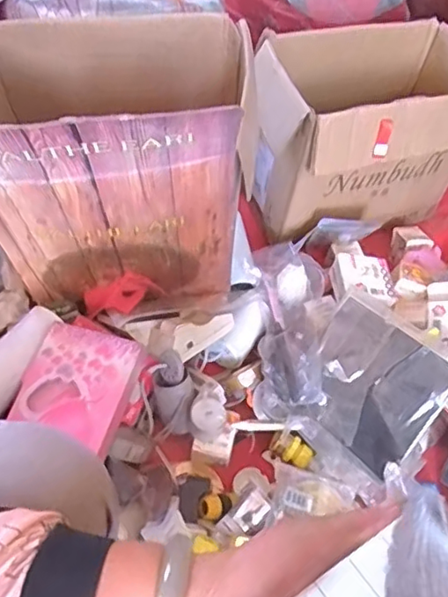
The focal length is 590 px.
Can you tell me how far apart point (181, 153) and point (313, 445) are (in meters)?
0.47

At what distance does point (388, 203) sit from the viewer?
43.24 inches

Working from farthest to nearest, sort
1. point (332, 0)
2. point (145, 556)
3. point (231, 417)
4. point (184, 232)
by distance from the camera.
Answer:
point (332, 0), point (231, 417), point (184, 232), point (145, 556)

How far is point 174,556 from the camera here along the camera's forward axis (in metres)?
0.30

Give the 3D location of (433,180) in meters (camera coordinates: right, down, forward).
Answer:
(0.392, -0.221, 1.096)

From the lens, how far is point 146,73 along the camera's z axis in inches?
32.71

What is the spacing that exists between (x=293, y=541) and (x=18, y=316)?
2.380 ft

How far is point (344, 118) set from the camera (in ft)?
2.85

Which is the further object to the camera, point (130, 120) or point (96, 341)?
point (96, 341)

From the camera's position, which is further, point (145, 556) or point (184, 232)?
point (184, 232)

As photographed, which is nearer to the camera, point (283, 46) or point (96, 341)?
point (96, 341)

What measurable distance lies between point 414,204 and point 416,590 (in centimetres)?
100.2

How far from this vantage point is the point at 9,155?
0.55 meters

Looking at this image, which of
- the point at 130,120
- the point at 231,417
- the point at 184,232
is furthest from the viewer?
the point at 231,417

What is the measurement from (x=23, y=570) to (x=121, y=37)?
665 millimetres

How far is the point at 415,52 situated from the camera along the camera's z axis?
1094 mm

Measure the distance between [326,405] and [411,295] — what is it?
0.25m

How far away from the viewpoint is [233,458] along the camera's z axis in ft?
2.85

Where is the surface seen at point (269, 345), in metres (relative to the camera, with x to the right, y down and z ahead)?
(0.071, 0.073, 0.908)

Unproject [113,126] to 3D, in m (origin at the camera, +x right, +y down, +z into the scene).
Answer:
(-0.100, -0.155, 0.525)

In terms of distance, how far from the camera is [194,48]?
0.77m

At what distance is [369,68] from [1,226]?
2.426 feet

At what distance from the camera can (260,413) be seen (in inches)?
35.55
